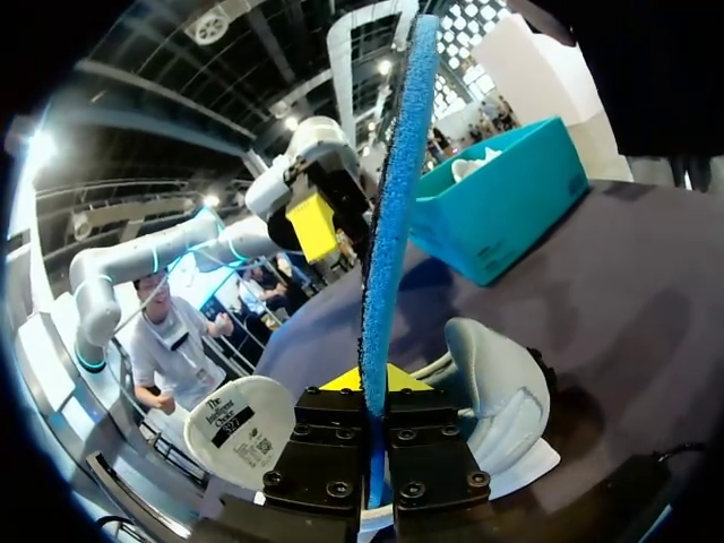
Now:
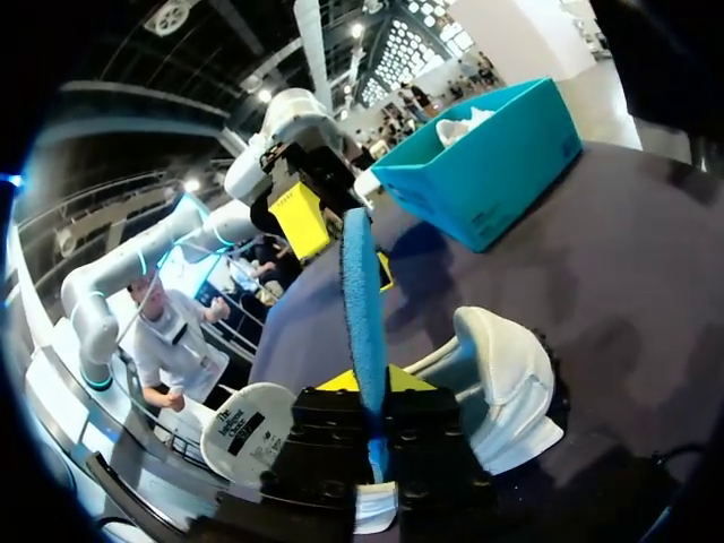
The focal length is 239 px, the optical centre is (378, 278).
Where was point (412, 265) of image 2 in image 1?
[417, 297]
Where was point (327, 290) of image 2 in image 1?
[333, 316]
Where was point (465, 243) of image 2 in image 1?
[470, 277]
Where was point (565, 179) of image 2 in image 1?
[570, 216]
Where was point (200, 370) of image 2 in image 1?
[195, 381]
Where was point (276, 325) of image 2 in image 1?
[278, 345]
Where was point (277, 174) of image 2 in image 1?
[298, 187]
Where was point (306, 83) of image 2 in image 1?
[332, 114]
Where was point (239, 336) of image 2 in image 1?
[239, 355]
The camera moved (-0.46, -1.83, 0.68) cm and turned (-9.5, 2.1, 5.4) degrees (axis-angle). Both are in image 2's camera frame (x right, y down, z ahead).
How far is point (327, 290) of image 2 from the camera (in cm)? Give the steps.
In image 1: (333, 316)
Lens distortion: small
Corrected for the turn = (333, 316) rotated by (9.5, -2.1, -5.4) degrees = (326, 281)
Shift in y = 281 - 290 = -9 px, too small to triangulate
Estimated depth: about 59.7 cm
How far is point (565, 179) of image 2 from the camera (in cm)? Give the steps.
In image 1: (570, 216)
Lens distortion: too large to triangulate
Estimated depth: about 25.2 cm
